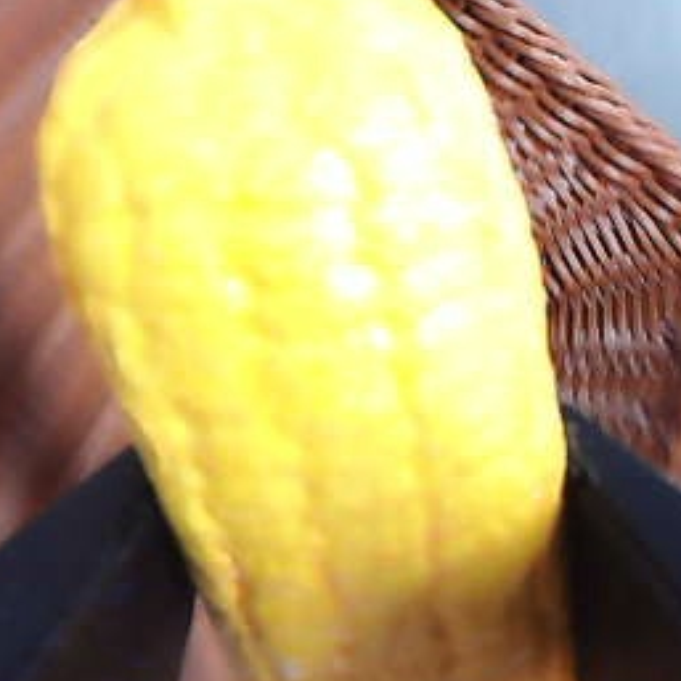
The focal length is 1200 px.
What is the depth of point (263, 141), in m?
0.111
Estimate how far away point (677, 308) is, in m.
0.398
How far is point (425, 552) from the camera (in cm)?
12.8
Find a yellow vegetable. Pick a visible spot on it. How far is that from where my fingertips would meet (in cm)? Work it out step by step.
Where the fingertips would meet: at (374, 446), depth: about 13.3 cm
Yellow vegetable: at (314, 364), depth: about 11.8 cm
Ahead = object depth - fingertip depth = 11.8 - 13.3 = -1.5 cm
Right of the fingertips: about -0.6 cm
Down from the fingertips: about -1.1 cm
Straight-line distance = sqrt(ahead^2 + right^2 + down^2) = sqrt((-1.5)^2 + (-0.6)^2 + (-1.1)^2) = 2.0 cm
